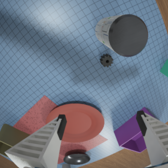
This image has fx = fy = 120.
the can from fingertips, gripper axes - Right by 3 centimetres / up by 9 centimetres / forward by 6 centimetres.
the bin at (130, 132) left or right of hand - Right.
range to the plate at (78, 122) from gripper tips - 26 centimetres.
